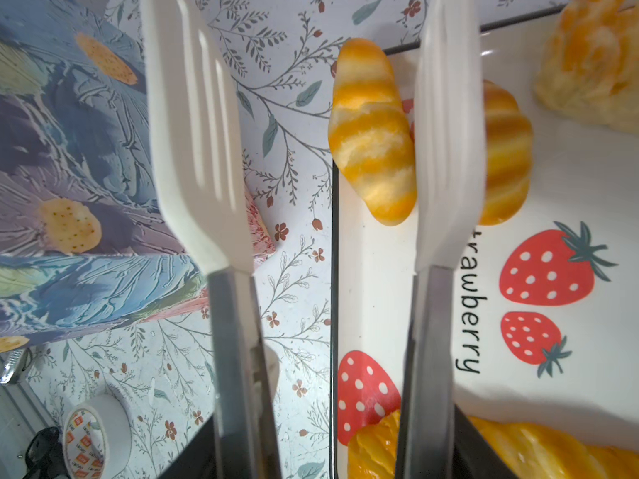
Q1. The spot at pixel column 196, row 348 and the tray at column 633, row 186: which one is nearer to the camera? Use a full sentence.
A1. Checking the spot at pixel column 196, row 348 against the tray at column 633, row 186, the one with less depth is the tray at column 633, row 186.

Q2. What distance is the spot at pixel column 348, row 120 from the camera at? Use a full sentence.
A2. As far as I can tell, the spot at pixel column 348, row 120 is 19.5 cm from the camera.

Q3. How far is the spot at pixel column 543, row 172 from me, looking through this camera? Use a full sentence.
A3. The distance from the camera to the spot at pixel column 543, row 172 is 17.7 cm.

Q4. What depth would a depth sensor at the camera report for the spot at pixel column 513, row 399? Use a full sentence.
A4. The range from the camera to the spot at pixel column 513, row 399 is 18.3 cm.

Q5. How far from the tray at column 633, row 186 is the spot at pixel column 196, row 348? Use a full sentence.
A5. The estimated distance from the tray at column 633, row 186 to the spot at pixel column 196, row 348 is 39.0 cm.

